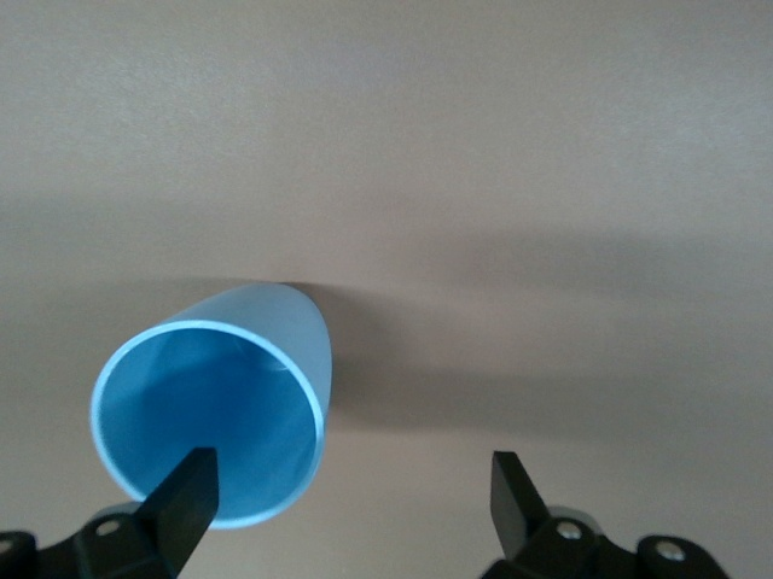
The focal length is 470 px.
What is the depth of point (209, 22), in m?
0.218
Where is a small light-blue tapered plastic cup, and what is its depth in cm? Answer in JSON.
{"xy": [230, 376], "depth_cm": 24.4}
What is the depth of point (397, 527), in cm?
28.7
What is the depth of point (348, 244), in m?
0.243
